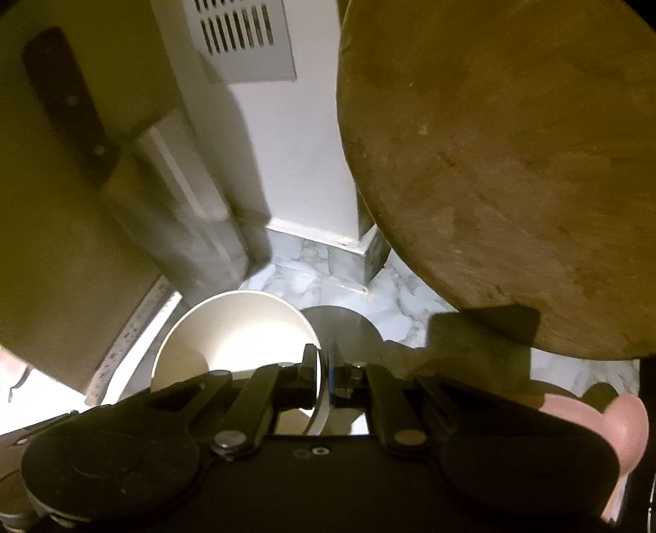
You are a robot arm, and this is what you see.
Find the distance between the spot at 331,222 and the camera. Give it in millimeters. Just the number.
261
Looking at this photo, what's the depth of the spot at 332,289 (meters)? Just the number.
0.305
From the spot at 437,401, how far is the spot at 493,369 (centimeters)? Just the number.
21.1
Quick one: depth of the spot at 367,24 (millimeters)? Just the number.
97
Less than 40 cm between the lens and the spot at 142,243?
yes
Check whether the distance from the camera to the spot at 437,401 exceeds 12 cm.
no
